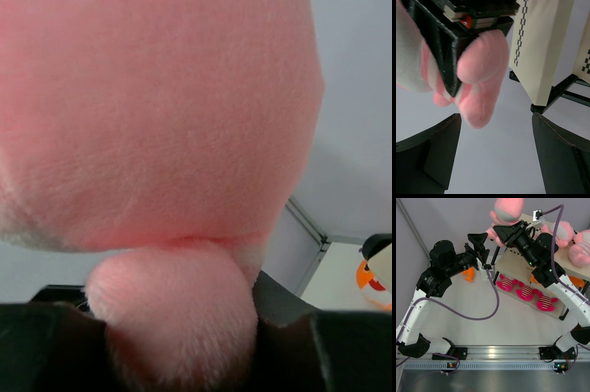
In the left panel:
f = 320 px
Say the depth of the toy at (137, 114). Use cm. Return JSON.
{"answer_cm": 6.5}

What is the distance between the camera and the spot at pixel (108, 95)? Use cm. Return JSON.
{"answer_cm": 6.3}

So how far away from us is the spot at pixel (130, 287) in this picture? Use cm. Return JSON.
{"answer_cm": 5.8}

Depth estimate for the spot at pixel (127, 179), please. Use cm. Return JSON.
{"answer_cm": 6.7}

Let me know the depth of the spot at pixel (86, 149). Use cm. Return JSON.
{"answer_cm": 6.4}

